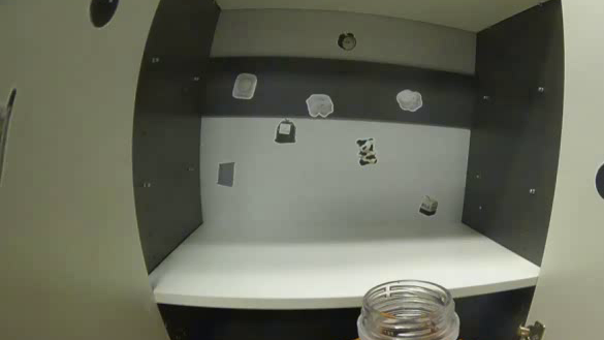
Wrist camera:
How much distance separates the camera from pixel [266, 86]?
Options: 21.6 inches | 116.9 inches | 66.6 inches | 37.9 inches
21.6 inches
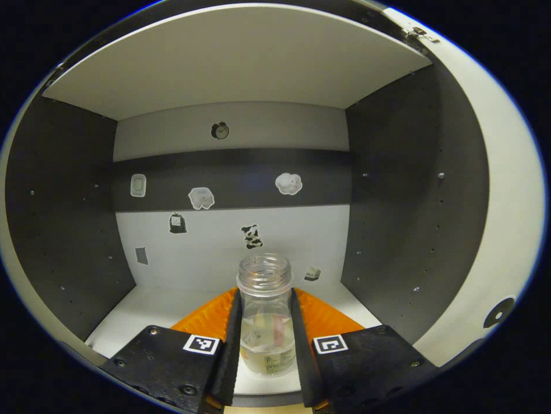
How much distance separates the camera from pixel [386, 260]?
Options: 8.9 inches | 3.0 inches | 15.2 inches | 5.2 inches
8.9 inches
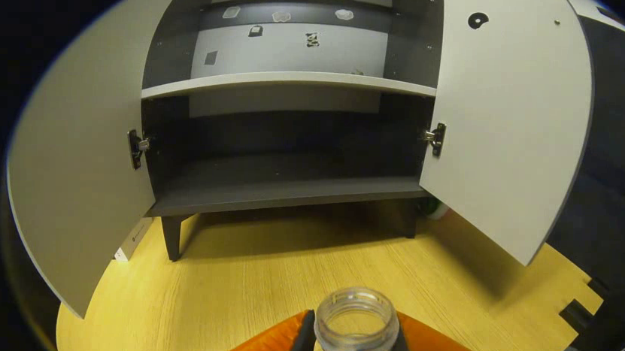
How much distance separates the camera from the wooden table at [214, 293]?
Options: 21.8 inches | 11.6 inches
11.6 inches
